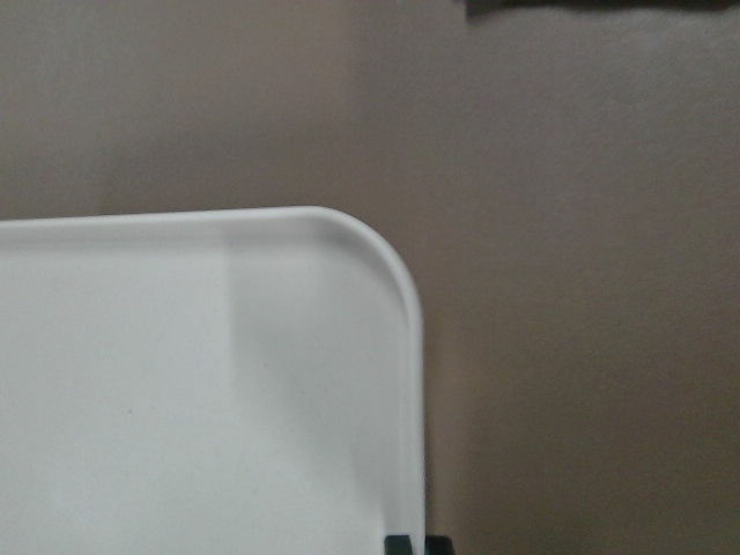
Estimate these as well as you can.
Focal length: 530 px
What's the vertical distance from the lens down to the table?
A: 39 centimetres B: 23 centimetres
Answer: B: 23 centimetres
